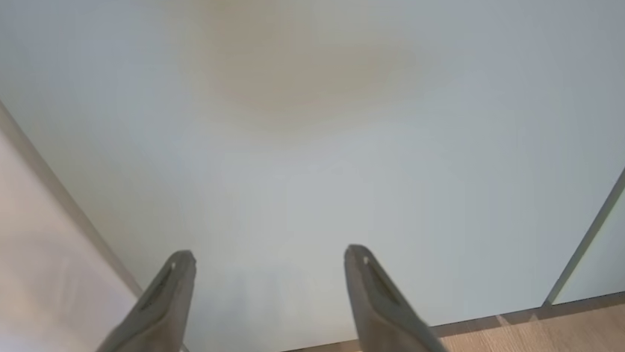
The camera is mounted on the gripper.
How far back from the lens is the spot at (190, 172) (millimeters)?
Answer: 235
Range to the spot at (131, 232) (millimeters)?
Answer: 259
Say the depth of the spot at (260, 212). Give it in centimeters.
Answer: 27.1
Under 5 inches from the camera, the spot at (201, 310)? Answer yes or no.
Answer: No
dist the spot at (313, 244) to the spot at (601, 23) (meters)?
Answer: 0.232
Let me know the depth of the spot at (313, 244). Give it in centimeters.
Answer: 30.5
